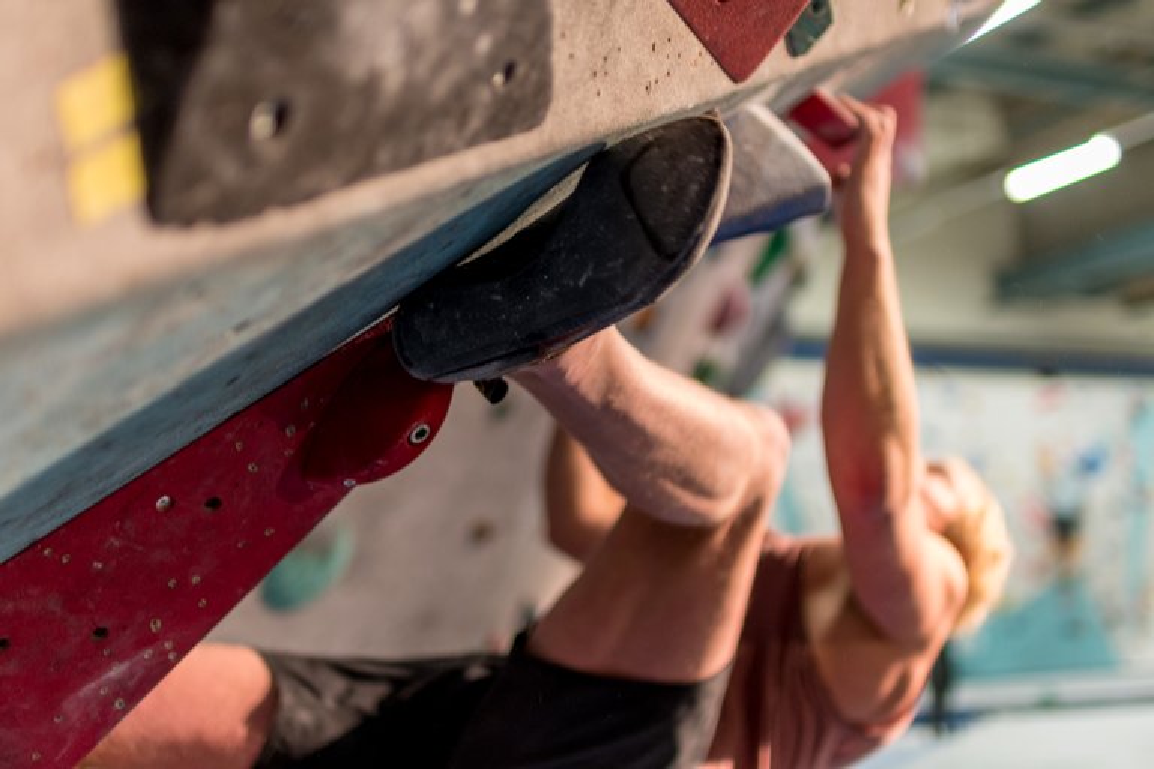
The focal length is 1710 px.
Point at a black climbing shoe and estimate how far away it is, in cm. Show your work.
Location: (576, 260)
Edges: (410, 371), (729, 152)
Size in the image = √((729 − 410)² + (371 − 152)²) = 387 px
Physical size ≈ 25.5 cm
Depth = focal length × physical size / size in the image = 1710 × 25.5 / 387 = 112.7 cm
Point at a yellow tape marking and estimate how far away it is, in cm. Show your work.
Location: (95, 101)
Edges: (65, 144), (126, 57)
Size in the image = √((126 − 65)² + (144 − 57)²) = 106 px
Physical size ≈ 5.3 cm
Depth = focal length × physical size / size in the image = 1710 × 5.3 / 106 = 85.5 cm
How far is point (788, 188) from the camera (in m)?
1.351
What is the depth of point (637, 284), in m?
1.107
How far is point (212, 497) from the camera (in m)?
1.279
